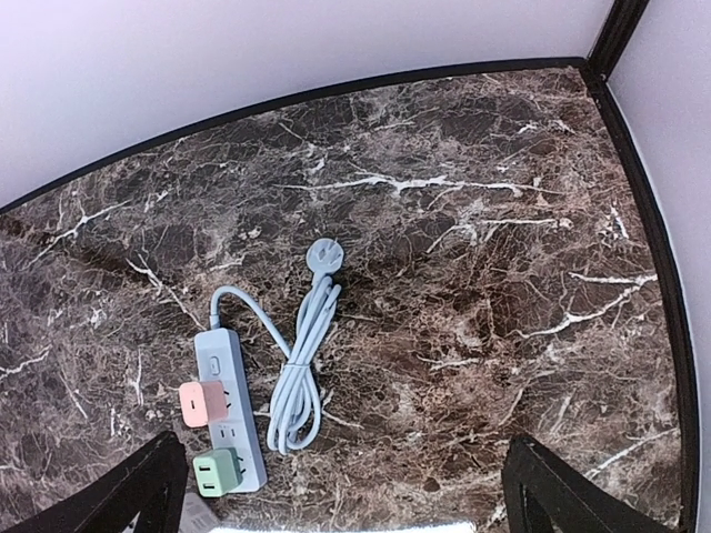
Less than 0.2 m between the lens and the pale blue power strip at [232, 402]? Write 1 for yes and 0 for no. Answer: 0
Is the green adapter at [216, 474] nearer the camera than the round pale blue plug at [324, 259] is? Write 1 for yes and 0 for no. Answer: 1
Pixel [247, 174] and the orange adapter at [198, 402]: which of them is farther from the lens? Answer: pixel [247, 174]
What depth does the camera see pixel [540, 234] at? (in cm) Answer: 36.7 cm
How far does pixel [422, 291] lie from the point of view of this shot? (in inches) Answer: 14.8 in
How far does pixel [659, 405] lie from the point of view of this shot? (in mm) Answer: 296 mm
